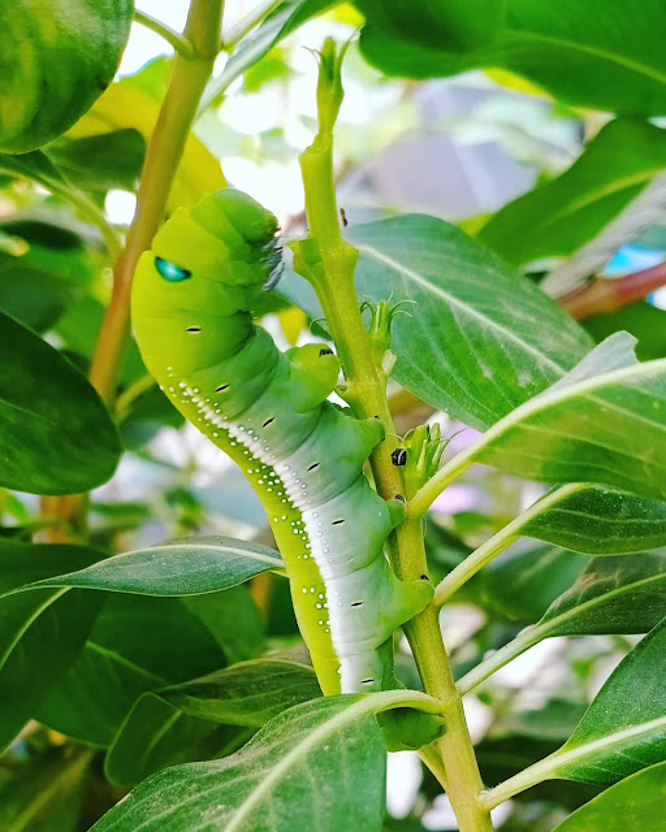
The scene depth at the green leaf at column 458, row 319 is 157 millimetres.
Comparing the spot at pixel column 592, row 287 with the spot at pixel column 325, row 555, the object at greater depth is the spot at pixel column 592, row 287.
The range from the camera to the green plant stem at column 372, row 403 is 144 millimetres.
The spot at pixel column 328, row 265 and the spot at pixel column 81, row 689 differ in depth, and the closer of them is the spot at pixel column 328, row 265.
The estimated distance from the green plant stem at column 372, row 403 to the green leaf at column 458, row 319 is 21 millimetres.
